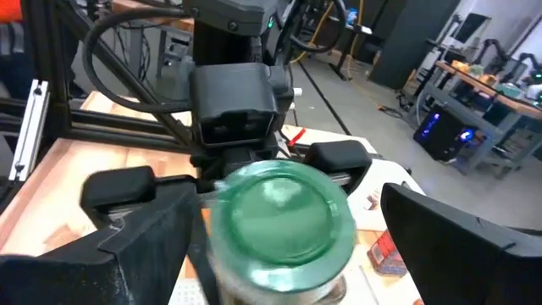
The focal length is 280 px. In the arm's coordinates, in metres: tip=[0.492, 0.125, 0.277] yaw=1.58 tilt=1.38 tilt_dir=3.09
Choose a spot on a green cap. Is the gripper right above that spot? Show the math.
Green cap: pixel (284, 215)
Spot straight below the gripper: (296, 197)
Error right in the picture: about -0.008 m
Error up in the picture: about -0.019 m
Picture right, in the arm's axes = (cos(yaw), sin(yaw)) = (cos(1.58), sin(1.58)) = (-0.009, 1.000)
Picture up, in the arm's axes = (-sin(yaw), cos(yaw)) = (-1.000, -0.009)
Move = error right * picture right + error up * picture up = -0.008 * (-0.009, 1.000) + (-0.019) * (-1.000, -0.009) = (0.019, -0.008) m
New position = tip + move = (0.492, 0.125) + (0.019, -0.008) = (0.511, 0.117) m
Distance to move = sqrt(0.019^2 + (-0.008)^2) = 0.021 m
Lined up (within 0.02 m)? 0.021 >= 0.02, so no
